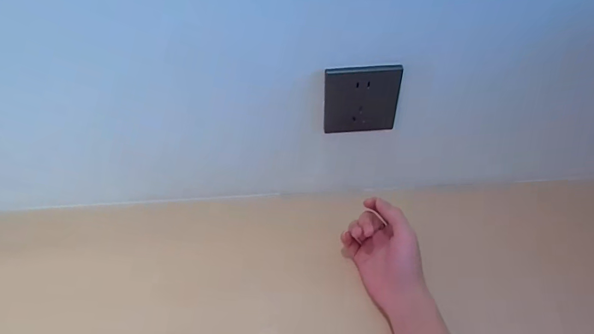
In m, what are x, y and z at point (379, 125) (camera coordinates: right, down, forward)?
(0.100, -0.050, 0.462)

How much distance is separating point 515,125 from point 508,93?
0.219 feet

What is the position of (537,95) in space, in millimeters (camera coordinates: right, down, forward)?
(467, -139, 739)

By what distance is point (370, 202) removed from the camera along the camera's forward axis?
43.7 cm

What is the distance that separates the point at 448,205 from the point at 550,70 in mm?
416

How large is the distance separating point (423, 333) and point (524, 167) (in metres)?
0.526

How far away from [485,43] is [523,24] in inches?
2.96

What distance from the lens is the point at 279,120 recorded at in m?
0.765

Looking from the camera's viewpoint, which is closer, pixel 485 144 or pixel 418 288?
pixel 418 288

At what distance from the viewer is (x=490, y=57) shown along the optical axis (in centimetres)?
78.4

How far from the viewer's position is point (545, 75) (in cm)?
73.5

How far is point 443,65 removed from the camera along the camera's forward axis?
0.819 meters

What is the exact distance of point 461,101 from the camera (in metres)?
0.821

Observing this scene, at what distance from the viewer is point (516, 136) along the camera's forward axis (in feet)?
2.510

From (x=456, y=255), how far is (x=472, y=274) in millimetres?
30

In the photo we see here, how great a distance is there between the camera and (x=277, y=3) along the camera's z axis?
0.717 metres

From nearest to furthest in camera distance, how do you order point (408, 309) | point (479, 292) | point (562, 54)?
point (408, 309) < point (479, 292) < point (562, 54)

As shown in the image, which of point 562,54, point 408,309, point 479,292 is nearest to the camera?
point 408,309

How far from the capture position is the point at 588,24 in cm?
72.0

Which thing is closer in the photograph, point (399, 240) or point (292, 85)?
point (399, 240)

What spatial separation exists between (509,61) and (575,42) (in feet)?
0.371

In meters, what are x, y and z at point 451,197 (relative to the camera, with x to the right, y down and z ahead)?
(0.216, 0.042, 0.533)

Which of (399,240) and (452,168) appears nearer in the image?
(399,240)
